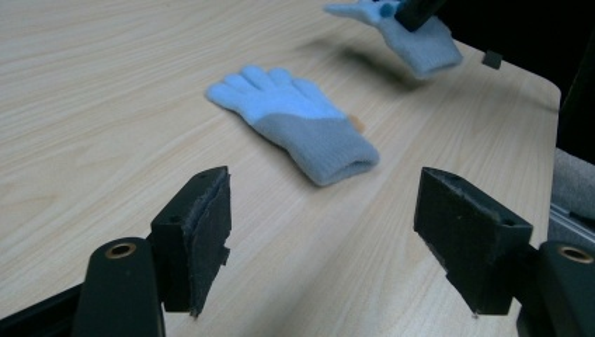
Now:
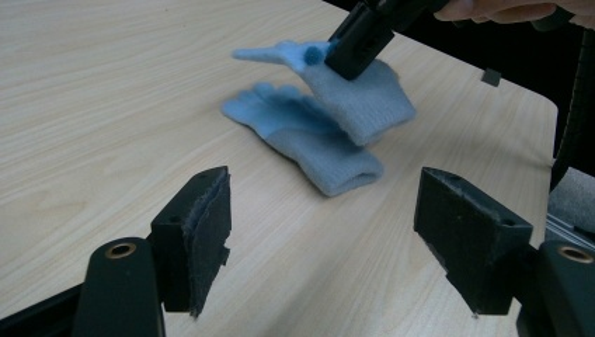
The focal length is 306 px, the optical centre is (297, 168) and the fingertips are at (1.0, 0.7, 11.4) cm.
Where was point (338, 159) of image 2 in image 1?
[331, 146]
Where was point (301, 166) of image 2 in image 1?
[290, 154]
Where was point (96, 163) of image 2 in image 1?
[67, 153]
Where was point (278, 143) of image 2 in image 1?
[266, 130]
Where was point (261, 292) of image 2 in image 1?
[247, 291]
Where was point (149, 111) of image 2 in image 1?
[127, 97]
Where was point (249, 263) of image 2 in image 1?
[234, 259]
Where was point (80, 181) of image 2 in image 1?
[50, 173]
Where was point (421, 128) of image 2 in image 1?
[420, 113]
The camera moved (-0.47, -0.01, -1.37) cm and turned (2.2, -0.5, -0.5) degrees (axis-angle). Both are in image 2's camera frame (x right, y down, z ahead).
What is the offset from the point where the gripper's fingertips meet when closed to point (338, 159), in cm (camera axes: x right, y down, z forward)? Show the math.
Same point in image 1: (331, 146)
Lens distortion: small
Without the rotation = (331, 146) rotated by (-2.2, 0.5, 0.5) degrees = (334, 158)
Parallax in x = 334 - 338 = -4 px, too small to triangulate
Estimated depth ~ 20.4 cm
Right of the camera = (x - centre x) * depth / focal length = (338 - 297) * 20.4 / 306 = 2.7 cm
Down from the camera = (y - centre y) * depth / focal length = (159 - 168) * 20.4 / 306 = -0.6 cm
Offset = (right, down, depth) - fingertips = (2.7, -0.6, 20.4) - (1.0, 0.7, 11.4) = (1.7, -1.3, 9.0) cm
Between the fingers? no
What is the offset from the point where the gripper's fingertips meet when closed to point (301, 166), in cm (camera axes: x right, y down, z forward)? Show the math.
Same point in image 1: (290, 154)
Lens distortion: small
Without the rotation = (290, 154) rotated by (-2.2, 0.5, 0.5) degrees = (293, 166)
Parallax in x = 293 - 301 = -8 px, too small to triangulate
Estimated depth ~ 20.5 cm
Right of the camera = (x - centre x) * depth / focal length = (301 - 297) * 20.5 / 306 = 0.3 cm
Down from the camera = (y - centre y) * depth / focal length = (166 - 168) * 20.5 / 306 = -0.1 cm
Offset = (right, down, depth) - fingertips = (0.3, -0.1, 20.5) - (1.0, 0.7, 11.4) = (-0.7, -0.8, 9.1) cm
Between the fingers? no
